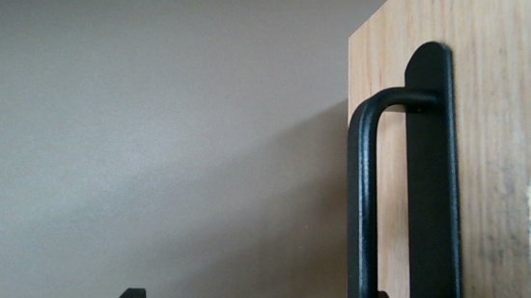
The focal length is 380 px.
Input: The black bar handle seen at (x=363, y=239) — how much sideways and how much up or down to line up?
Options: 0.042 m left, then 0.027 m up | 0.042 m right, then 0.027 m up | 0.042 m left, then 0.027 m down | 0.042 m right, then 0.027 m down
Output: 0.042 m right, then 0.027 m up
